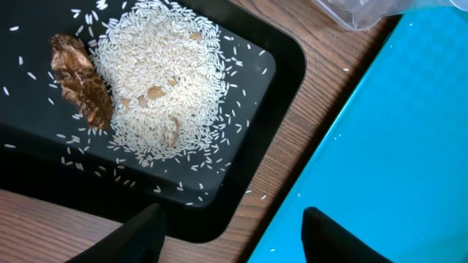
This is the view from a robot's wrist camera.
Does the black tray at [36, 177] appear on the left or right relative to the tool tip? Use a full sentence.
To center on the black tray at [36, 177], the arm must translate left.

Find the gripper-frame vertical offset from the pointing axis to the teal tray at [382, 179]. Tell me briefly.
You'd move 9.1cm down.

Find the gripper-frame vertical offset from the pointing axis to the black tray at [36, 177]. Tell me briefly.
Go 4.8cm down.

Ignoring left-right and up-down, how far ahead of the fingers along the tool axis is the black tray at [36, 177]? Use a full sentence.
Measured along the approach axis, the fingertips are short of the black tray at [36, 177] by 8.7cm.

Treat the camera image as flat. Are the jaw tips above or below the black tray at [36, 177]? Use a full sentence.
The jaw tips appear below the black tray at [36, 177] in the camera image.

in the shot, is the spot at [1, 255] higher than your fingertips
No.

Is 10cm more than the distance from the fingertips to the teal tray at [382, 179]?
no

